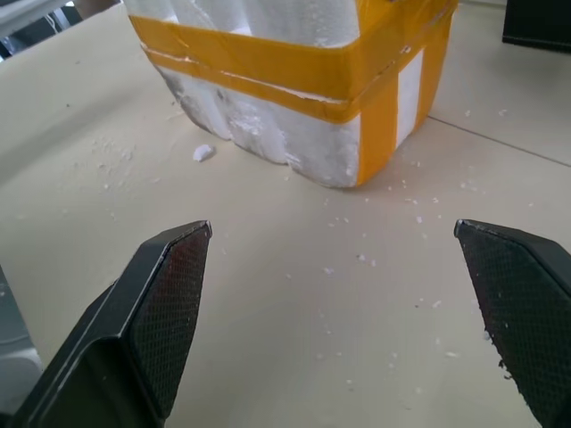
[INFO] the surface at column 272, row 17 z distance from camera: 19 cm
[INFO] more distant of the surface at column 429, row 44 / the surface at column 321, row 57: the surface at column 429, row 44
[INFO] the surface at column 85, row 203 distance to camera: 38 cm
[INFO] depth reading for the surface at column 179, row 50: 29 cm
